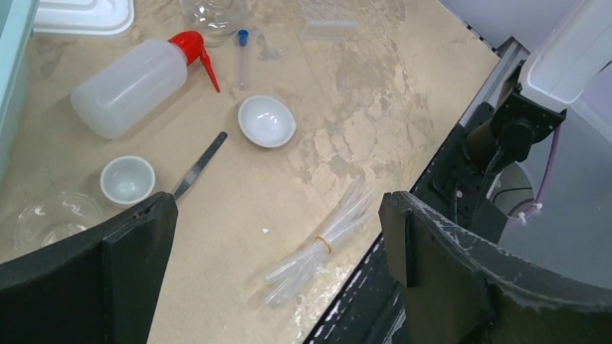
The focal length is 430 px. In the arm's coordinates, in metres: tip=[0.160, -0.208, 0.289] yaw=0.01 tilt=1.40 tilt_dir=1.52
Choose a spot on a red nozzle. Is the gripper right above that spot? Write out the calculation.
Red nozzle: pixel (187, 40)
Spot straight below the gripper: (185, 316)
Gap right in the picture ≈ -0.042 m
Gap up in the picture ≈ 0.265 m
Picture right, in the arm's axes = (cos(yaw), sin(yaw)) = (cos(0.01), sin(0.01)) = (1.000, 0.010)
Picture up, in the arm's axes = (-sin(yaw), cos(yaw)) = (-0.010, 1.000)
Move = gap right · picture right + gap up · picture up = -0.042 · (1.000, 0.010) + 0.265 · (-0.010, 1.000) = (-0.045, 0.265) m
New position = tip + move = (0.160, -0.208) + (-0.045, 0.265) = (0.115, 0.057) m
Length of the move = √((-0.045)² + 0.265²) = 0.269 m
Lined up (within 0.02 m)? 0.269 ≥ 0.02, so no
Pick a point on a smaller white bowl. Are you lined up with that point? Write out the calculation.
Smaller white bowl: pixel (267, 120)
Spot straight below the gripper: (185, 316)
Gap right in the picture ≈ 0.059 m
Gap up in the picture ≈ 0.205 m
Picture right, in the arm's axes = (cos(yaw), sin(yaw)) = (cos(0.01), sin(0.01)) = (1.000, 0.010)
Picture up, in the arm's axes = (-sin(yaw), cos(yaw)) = (-0.010, 1.000)
Move = gap right · picture right + gap up · picture up = 0.059 · (1.000, 0.010) + 0.205 · (-0.010, 1.000) = (0.057, 0.206) m
New position = tip + move = (0.160, -0.208) + (0.057, 0.206) = (0.217, -0.002) m
Length of the move = √(0.057² + 0.206²) = 0.214 m
Lined up (within 0.02 m)? 0.214 ≥ 0.02, so no
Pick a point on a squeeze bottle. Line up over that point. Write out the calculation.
Squeeze bottle: pixel (114, 99)
Spot straight below the gripper: (185, 316)
Gap right in the picture ≈ -0.094 m
Gap up in the picture ≈ 0.170 m
Picture right, in the arm's axes = (cos(yaw), sin(yaw)) = (cos(0.01), sin(0.01)) = (1.000, 0.010)
Picture up, in the arm's axes = (-sin(yaw), cos(yaw)) = (-0.010, 1.000)
Move = gap right · picture right + gap up · picture up = -0.094 · (1.000, 0.010) + 0.170 · (-0.010, 1.000) = (-0.096, 0.169) m
New position = tip + move = (0.160, -0.208) + (-0.096, 0.169) = (0.064, -0.039) m
Length of the move = √((-0.096)² + 0.169²) = 0.194 m
Lined up before moving (within 0.02 m)? 0.194 ≥ 0.02, so no
